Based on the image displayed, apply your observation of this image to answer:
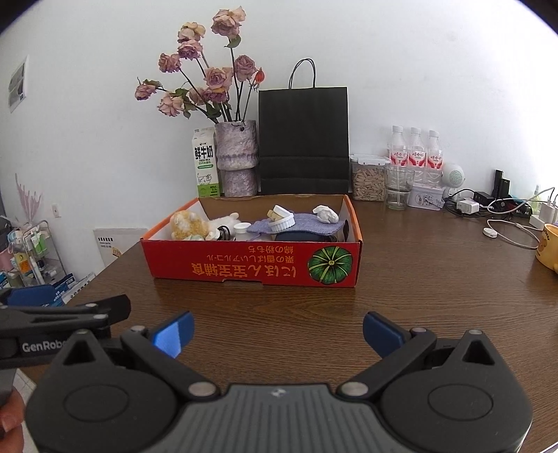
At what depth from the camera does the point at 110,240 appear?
3.738ft

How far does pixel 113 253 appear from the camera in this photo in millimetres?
1178

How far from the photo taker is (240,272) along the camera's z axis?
0.366 metres

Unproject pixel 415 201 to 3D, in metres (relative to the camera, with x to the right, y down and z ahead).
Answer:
(0.384, -0.143, 0.656)

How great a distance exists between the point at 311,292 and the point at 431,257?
0.246 meters

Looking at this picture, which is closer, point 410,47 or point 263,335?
point 263,335

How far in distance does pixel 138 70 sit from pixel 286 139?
704mm

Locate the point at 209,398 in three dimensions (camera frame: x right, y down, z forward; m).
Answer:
(-0.016, 0.034, 0.052)

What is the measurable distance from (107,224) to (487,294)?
1452mm

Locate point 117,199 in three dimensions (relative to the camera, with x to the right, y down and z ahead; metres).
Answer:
(-0.753, -0.244, 1.019)

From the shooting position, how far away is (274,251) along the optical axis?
0.340 metres

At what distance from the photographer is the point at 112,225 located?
109.9cm

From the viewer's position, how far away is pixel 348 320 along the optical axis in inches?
11.74

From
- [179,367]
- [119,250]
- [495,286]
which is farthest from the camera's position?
[119,250]

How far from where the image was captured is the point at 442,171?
2.219ft

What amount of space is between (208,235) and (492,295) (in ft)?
1.579

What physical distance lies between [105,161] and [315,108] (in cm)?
94.5

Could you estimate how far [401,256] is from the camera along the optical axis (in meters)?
0.427

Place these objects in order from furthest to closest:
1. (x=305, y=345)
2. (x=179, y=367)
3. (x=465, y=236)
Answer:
(x=465, y=236) > (x=305, y=345) > (x=179, y=367)

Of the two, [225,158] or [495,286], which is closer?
[495,286]

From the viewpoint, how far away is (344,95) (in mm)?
582

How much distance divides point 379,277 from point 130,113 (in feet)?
3.509

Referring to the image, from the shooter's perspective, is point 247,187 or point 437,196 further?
point 247,187
